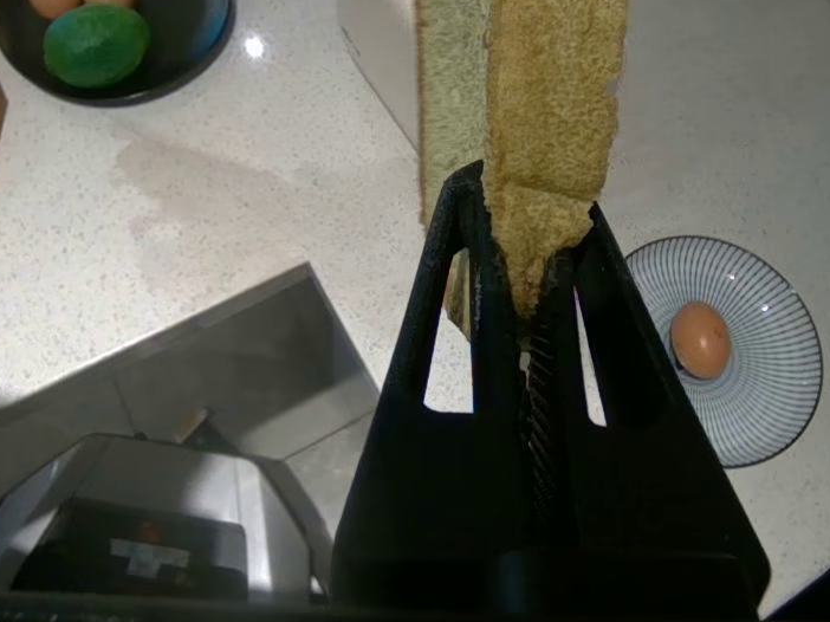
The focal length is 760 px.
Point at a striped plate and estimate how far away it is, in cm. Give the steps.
Location: (753, 403)
Opposite edges: (694, 237), (788, 445)
Apparent size = sqrt((788 - 694)^2 + (445 - 237)^2) = 228 px
True size ≈ 17.3 cm
Depth = focal length * true size / apparent size = 760 * 17.3 / 228 = 57.7 cm
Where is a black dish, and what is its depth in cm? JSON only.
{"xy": [186, 7], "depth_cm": 69.4}
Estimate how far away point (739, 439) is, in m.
0.575
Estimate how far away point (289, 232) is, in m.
0.624
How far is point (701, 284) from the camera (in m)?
0.625
